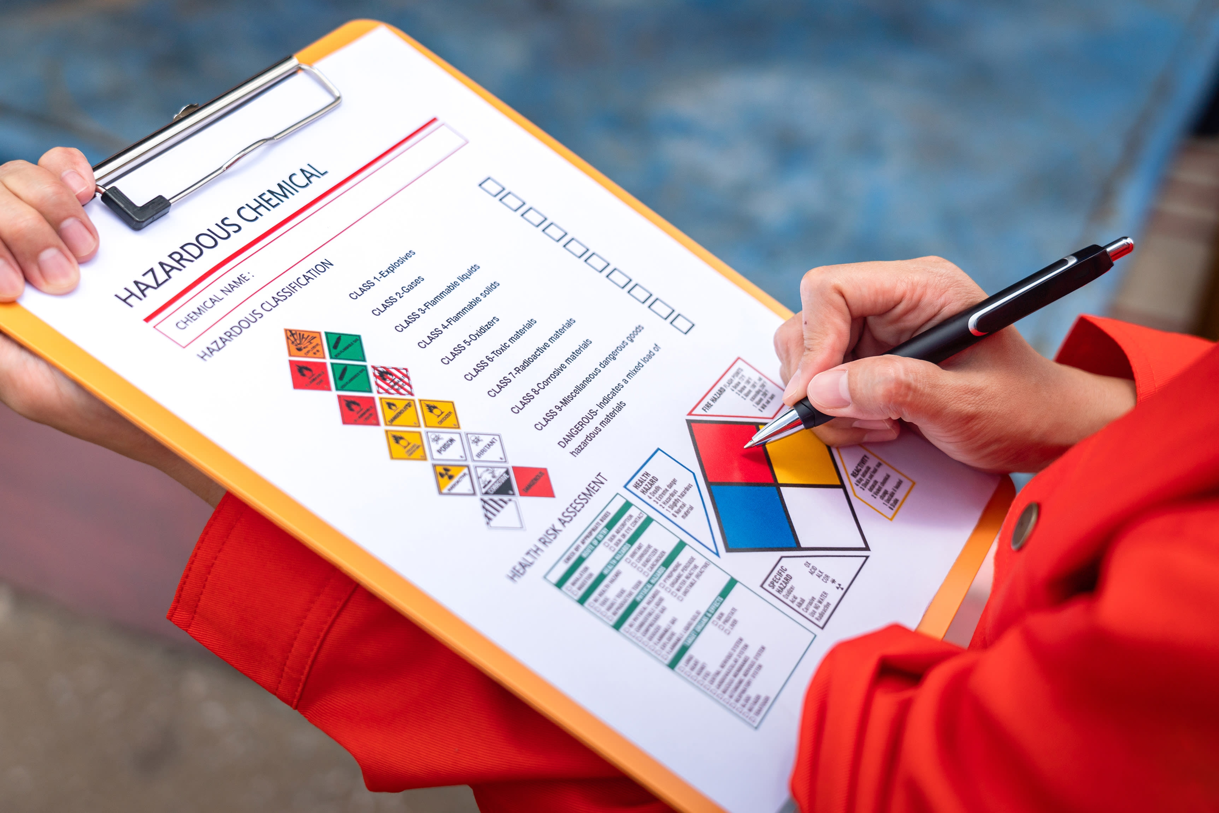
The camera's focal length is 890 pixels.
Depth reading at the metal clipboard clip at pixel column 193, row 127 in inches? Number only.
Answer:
14.8
